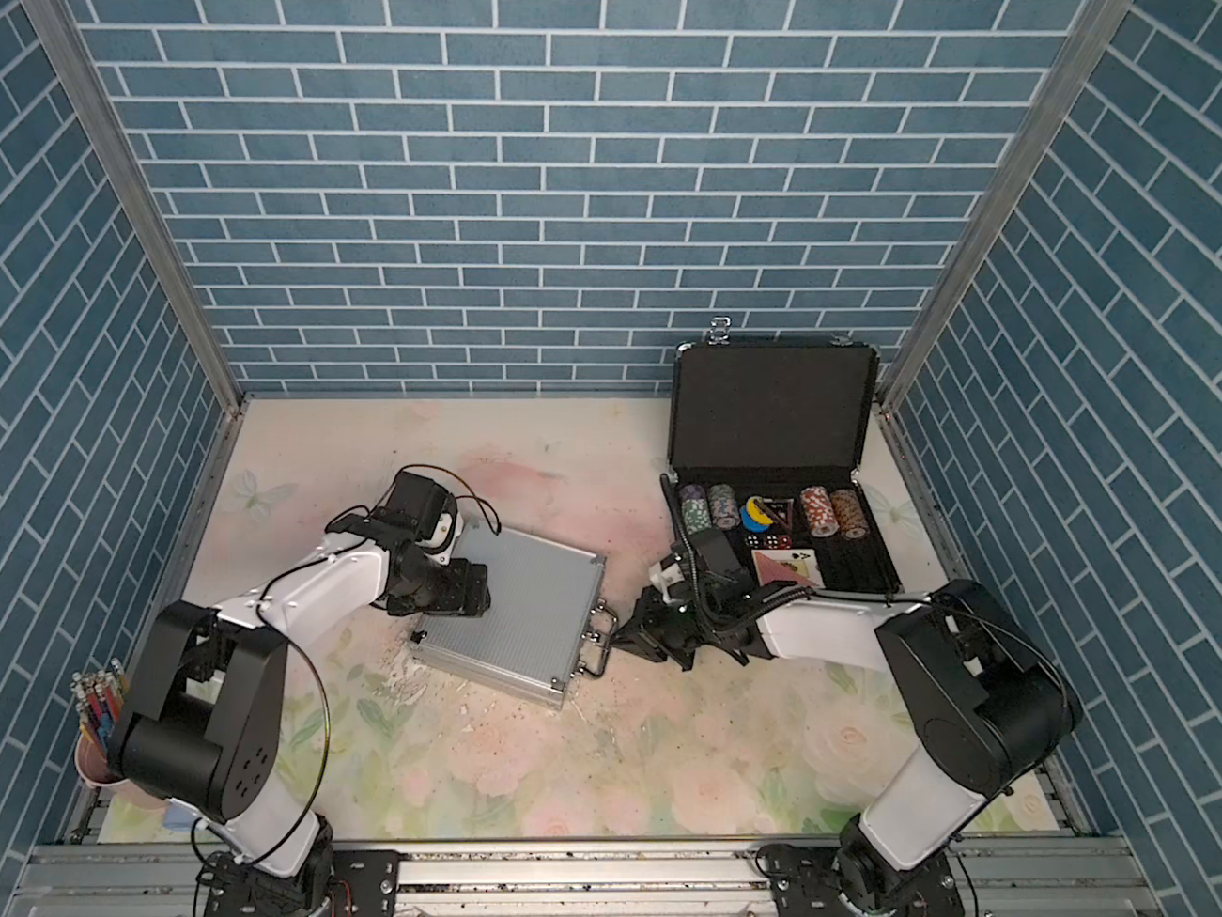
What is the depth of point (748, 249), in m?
1.043
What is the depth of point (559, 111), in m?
0.887
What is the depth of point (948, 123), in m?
0.906
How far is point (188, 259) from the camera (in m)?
1.056
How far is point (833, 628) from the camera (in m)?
0.596
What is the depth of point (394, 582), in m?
0.676
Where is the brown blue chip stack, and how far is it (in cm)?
(852, 520), 102.2 cm
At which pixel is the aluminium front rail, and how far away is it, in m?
(61, 896), 0.761 m
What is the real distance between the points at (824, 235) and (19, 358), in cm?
105.4
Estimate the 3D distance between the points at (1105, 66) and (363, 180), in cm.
92.7
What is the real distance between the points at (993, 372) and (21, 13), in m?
1.308
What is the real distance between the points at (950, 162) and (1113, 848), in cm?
87.4
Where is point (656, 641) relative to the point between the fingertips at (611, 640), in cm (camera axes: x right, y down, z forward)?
4.5, -2.2, -8.9
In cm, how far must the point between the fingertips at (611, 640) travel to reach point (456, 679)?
21.0
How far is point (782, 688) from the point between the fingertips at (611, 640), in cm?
23.1
